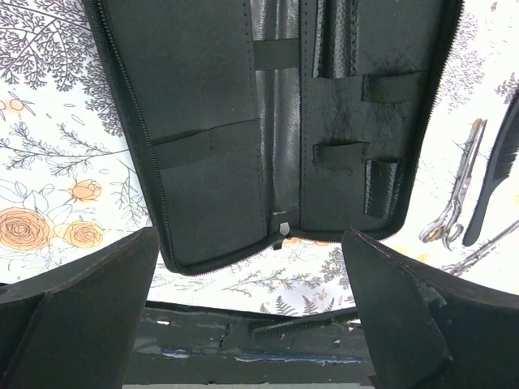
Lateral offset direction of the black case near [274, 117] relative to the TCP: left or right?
Right.

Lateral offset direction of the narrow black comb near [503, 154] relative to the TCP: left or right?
Right.

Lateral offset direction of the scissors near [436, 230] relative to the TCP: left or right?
Right.

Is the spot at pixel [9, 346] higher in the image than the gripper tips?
No.

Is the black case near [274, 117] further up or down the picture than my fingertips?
Up.

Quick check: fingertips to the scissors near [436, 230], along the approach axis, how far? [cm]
About 11.9 cm.

